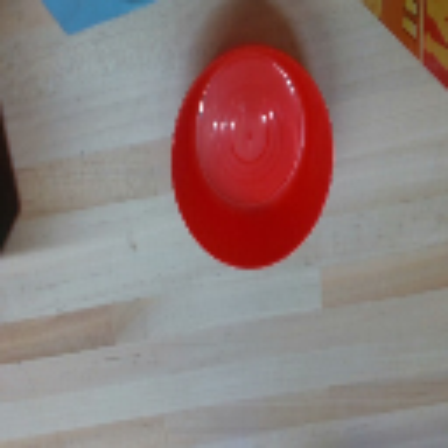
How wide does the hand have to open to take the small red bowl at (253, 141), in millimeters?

119 millimeters.

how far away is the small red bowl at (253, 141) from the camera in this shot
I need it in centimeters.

35 centimeters.

